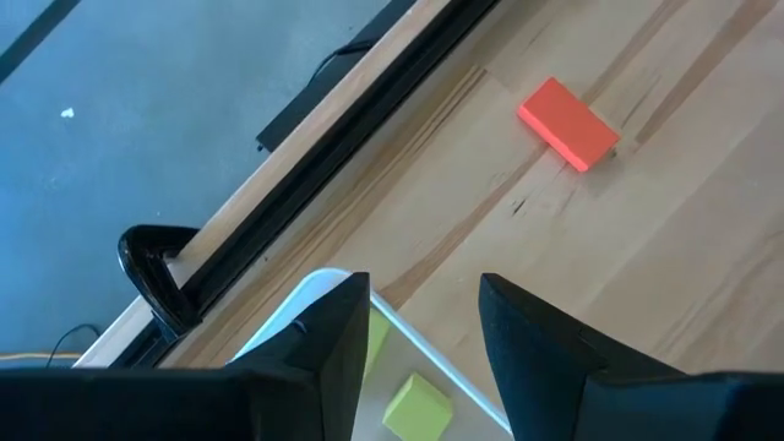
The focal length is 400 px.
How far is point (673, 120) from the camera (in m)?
0.27
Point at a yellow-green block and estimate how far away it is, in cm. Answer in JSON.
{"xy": [418, 415], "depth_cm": 23.3}
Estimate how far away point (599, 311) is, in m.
0.26
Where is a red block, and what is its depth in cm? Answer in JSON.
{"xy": [554, 112], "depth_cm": 25.8}
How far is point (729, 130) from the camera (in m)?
0.26
